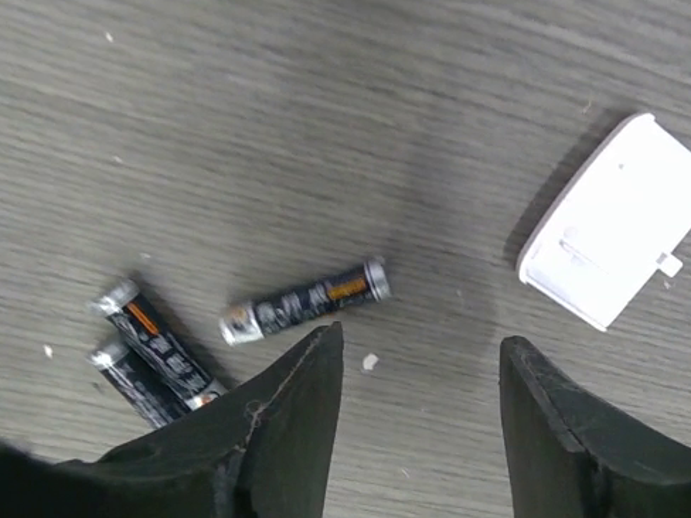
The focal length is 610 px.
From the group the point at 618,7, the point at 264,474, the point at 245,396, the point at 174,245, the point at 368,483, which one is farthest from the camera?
the point at 368,483

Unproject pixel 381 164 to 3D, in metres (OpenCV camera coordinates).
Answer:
(0.009, -0.022, 0.147)

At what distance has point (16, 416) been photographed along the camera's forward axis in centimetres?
17.1

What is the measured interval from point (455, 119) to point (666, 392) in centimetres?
10.0

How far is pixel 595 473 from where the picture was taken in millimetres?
63

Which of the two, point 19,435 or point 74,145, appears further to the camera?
point 19,435

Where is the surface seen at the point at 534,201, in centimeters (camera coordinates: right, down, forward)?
(4.7, -1.4, 14.8)

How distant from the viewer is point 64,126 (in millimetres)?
146

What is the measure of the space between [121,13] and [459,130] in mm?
77

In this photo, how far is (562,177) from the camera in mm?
146

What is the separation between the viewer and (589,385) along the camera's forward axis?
0.539ft

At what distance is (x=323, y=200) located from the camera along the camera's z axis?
15.0cm

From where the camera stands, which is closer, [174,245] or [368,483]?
[174,245]

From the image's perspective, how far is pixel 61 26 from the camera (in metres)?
0.139

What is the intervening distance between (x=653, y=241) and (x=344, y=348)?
85mm

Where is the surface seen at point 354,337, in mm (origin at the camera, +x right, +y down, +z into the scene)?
(3, 21, 161)

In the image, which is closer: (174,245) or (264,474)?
(264,474)

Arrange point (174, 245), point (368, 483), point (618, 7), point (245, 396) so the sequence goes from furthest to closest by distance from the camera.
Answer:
point (368, 483) → point (174, 245) → point (618, 7) → point (245, 396)

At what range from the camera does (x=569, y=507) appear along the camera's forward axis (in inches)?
2.80

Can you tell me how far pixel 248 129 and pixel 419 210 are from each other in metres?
0.044

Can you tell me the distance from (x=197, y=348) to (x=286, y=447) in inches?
2.98

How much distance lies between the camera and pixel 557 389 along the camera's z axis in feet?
0.329

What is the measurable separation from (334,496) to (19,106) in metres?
0.127
